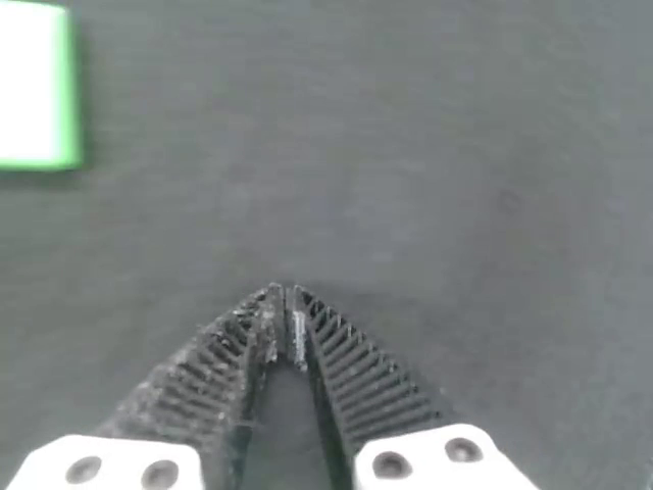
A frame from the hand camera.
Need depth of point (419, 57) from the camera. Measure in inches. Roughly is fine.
5
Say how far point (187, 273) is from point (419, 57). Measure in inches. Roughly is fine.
4
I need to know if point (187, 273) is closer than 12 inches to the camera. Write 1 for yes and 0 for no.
1
